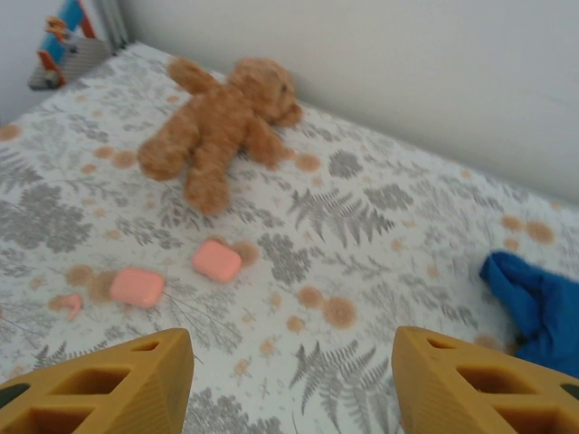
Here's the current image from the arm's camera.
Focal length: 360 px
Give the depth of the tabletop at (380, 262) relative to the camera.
47.9 centimetres
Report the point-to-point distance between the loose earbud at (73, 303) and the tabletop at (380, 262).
38.6 centimetres
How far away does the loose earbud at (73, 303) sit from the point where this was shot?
42.3 centimetres
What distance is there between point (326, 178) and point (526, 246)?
30.4 centimetres
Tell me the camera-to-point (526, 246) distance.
50.3 centimetres
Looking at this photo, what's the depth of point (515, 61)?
48.0 centimetres
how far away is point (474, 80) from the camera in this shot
52.4 centimetres
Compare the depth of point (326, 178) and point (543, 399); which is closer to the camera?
point (543, 399)
